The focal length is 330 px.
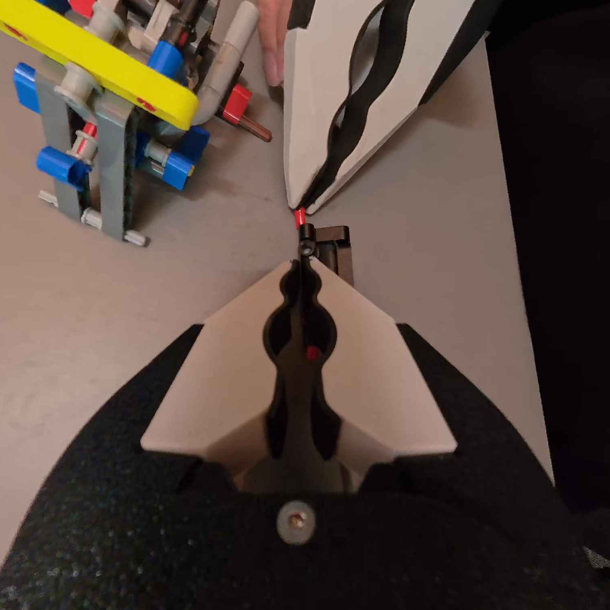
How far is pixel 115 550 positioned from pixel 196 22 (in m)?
0.12

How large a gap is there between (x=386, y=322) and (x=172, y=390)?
6.1cm

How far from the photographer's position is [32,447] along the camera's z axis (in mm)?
111

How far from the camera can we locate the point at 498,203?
8.15 inches

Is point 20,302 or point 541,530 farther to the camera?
point 20,302

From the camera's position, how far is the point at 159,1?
88 millimetres

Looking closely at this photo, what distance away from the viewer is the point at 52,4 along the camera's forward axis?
7.9 cm

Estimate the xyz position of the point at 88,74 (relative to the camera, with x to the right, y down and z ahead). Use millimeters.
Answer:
(-54, -58, 80)

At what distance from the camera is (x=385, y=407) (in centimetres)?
7.3

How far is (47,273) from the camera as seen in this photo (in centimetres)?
12.0

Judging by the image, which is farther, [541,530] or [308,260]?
[308,260]

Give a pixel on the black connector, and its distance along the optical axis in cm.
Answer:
(306, 238), 15.1 cm

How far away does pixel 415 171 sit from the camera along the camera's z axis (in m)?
0.19

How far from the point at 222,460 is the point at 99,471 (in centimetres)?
2.2

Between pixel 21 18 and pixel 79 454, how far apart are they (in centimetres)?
9.9

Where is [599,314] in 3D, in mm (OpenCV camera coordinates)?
(149, 5, 167)

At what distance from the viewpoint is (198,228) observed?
14.1 centimetres

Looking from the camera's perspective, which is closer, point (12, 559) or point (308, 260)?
point (12, 559)
